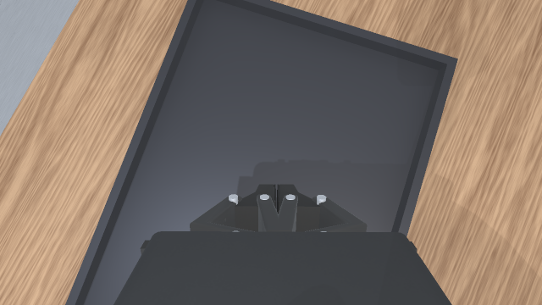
From the viewpoint of this photo, the tray at pixel x=269, y=126 is 9.0 in away.
The point at x=76, y=1 is more remote from the camera than the point at x=323, y=173 by 28.8 in.
The actual distance between the tray at pixel x=269, y=126 and the point at x=267, y=235 is close to 4.9 in.
The distance from the point at x=33, y=143 to the point at x=69, y=3 is 38.0 in.
As the crow flies, the point at x=458, y=136 to the point at x=76, y=1 is 44.8 in.
The distance between the camera and the point at x=69, y=3 comes out to 37.6 in.
